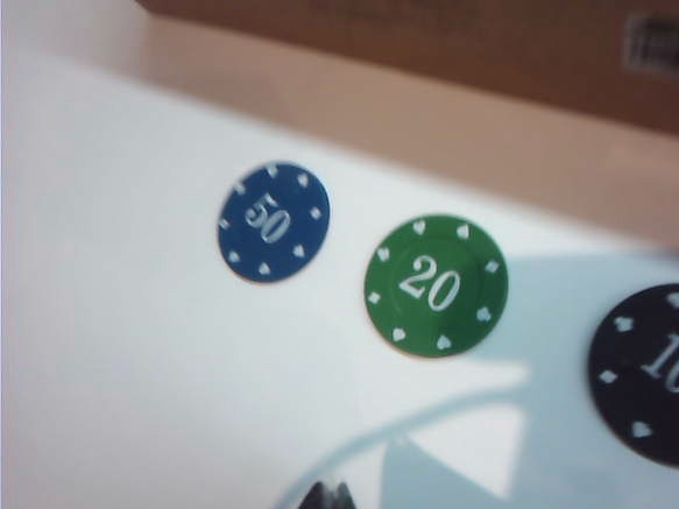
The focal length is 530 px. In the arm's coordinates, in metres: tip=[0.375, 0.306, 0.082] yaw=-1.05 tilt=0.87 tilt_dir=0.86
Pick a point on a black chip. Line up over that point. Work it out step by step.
Black chip: at (666, 361)
Going straight down, the gripper lands at: (401, 468)
Offset right in the picture ~ 0.061 m
Offset up in the picture ~ 0.025 m
Picture right, in the arm's axes = (cos(yaw), sin(yaw)) = (cos(-1.05), sin(-1.05)) = (0.498, -0.867)
Picture up, in the arm's axes = (-sin(yaw), cos(yaw)) = (0.867, 0.498)
Move = offset right * picture right + offset up * picture up = 0.061 * (0.498, -0.867) + 0.025 * (0.867, 0.498) = (0.052, -0.040) m
New position = tip + move = (0.375, 0.306) + (0.052, -0.040) = (0.427, 0.266) m
Length of the move = sqrt(0.052**2 + (-0.040)**2) = 0.066 m
Lined up before moving (within 0.02 m)? 0.066 >= 0.02, so no
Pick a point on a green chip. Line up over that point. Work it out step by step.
Green chip: at (436, 278)
Going straight down, the gripper lands at: (401, 468)
Offset right in the picture ~ 0.010 m
Offset up in the picture ~ 0.047 m
Picture right, in the arm's axes = (cos(yaw), sin(yaw)) = (cos(-1.05), sin(-1.05)) = (0.498, -0.867)
Picture up, in the arm's axes = (-sin(yaw), cos(yaw)) = (0.867, 0.498)
Move = offset right * picture right + offset up * picture up = 0.010 * (0.498, -0.867) + 0.047 * (0.867, 0.498) = (0.046, 0.015) m
New position = tip + move = (0.375, 0.306) + (0.046, 0.015) = (0.421, 0.321) m
Length of the move = sqrt(0.046**2 + 0.015**2) = 0.048 m
Lined up before moving (within 0.02 m)? 0.048 >= 0.02, so no
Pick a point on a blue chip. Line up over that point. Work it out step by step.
Blue chip: at (273, 224)
Going straight down, the gripper lands at: (401, 468)
Offset right in the picture ~ -0.040 m
Offset up in the picture ~ 0.068 m
Picture right, in the arm's axes = (cos(yaw), sin(yaw)) = (cos(-1.05), sin(-1.05)) = (0.498, -0.867)
Picture up, in the arm's axes = (-sin(yaw), cos(yaw)) = (0.867, 0.498)
Move = offset right * picture right + offset up * picture up = -0.040 * (0.498, -0.867) + 0.068 * (0.867, 0.498) = (0.039, 0.069) m
New position = tip + move = (0.375, 0.306) + (0.039, 0.069) = (0.414, 0.375) m
Length of the move = sqrt(0.039**2 + 0.069**2) = 0.079 m
Lined up before moving (within 0.02 m)? 0.079 >= 0.02, so no
